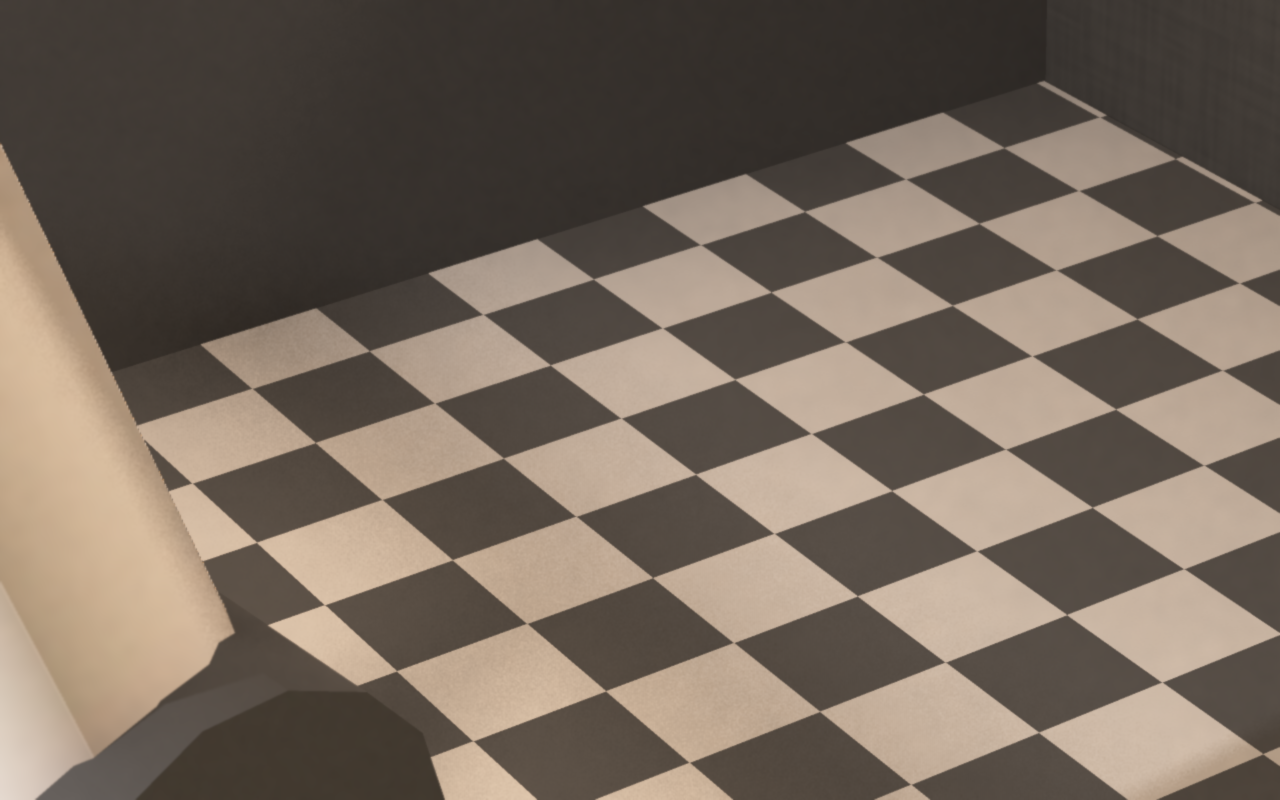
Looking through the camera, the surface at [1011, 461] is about 1.35 m away.
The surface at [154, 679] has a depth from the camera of 0.80 m.
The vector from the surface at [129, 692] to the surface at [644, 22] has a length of 0.73 m.
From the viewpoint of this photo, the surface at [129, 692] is 0.80 m away.
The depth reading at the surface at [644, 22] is 1.49 m.
